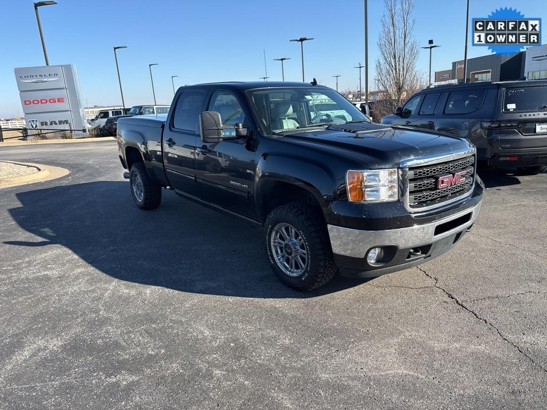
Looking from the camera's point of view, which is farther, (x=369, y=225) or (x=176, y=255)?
(x=176, y=255)

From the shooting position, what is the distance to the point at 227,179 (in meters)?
4.48

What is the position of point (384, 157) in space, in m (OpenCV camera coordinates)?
(0.87, -0.37, 3.14)

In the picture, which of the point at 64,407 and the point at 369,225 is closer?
the point at 64,407

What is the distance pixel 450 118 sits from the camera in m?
7.67

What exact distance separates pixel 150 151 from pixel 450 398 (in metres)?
5.18

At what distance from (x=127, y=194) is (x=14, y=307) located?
16.3 ft

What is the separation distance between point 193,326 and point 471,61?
214ft

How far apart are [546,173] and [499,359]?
24.7ft

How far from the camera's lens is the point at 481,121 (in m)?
6.98

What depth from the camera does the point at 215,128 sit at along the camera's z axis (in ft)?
13.0

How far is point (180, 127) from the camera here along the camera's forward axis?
5.38 meters

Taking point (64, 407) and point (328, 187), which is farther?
point (328, 187)

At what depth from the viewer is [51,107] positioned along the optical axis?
24969mm

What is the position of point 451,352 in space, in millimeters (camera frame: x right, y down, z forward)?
(1244, 1031, 2811)

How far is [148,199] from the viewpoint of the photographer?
6.73m

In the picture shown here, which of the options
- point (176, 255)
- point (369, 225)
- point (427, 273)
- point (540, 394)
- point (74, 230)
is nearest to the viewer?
point (540, 394)

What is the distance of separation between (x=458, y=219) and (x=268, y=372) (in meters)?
2.07

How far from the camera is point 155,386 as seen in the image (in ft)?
8.49

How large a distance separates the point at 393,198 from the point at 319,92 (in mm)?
2247

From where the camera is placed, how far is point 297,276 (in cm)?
367

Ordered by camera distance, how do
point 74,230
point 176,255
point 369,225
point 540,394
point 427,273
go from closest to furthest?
point 540,394 < point 369,225 < point 427,273 < point 176,255 < point 74,230

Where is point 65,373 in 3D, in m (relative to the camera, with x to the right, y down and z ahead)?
(-1.42, 1.16, 2.74)
